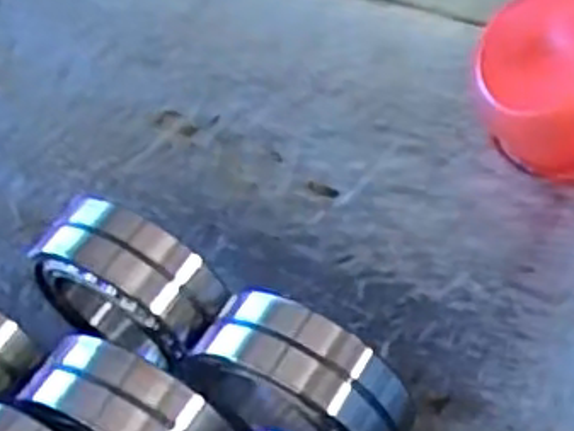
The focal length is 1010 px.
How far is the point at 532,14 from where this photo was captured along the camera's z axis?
2.740 ft

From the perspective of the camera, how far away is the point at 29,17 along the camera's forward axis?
109.8 cm

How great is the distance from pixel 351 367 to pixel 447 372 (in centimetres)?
15.5

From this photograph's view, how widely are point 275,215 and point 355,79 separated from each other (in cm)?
17.7

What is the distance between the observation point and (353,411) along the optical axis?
2.233 feet

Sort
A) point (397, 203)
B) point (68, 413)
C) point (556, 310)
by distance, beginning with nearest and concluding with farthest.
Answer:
1. point (68, 413)
2. point (556, 310)
3. point (397, 203)

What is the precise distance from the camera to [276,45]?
3.448ft

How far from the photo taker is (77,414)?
701 mm

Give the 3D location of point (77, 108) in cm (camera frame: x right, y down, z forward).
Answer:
(-20.8, -10.7, 103.0)

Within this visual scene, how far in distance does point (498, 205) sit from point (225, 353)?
1.043 ft

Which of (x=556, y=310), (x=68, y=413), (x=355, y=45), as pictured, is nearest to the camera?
(x=68, y=413)

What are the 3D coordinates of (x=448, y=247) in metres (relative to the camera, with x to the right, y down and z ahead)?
(0.144, 0.029, 0.890)

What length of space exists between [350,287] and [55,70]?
0.40m

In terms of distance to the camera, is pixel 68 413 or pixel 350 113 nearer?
pixel 68 413

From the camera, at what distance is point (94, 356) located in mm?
709

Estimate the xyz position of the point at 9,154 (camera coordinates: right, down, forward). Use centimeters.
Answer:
(-27.0, -5.9, 101.1)

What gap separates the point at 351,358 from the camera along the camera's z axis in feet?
2.28

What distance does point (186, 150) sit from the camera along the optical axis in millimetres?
970

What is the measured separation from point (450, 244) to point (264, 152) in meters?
0.21

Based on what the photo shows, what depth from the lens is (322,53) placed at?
1.03 m

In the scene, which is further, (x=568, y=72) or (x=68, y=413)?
(x=568, y=72)

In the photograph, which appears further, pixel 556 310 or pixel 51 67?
pixel 51 67

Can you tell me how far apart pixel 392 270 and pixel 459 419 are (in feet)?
0.53
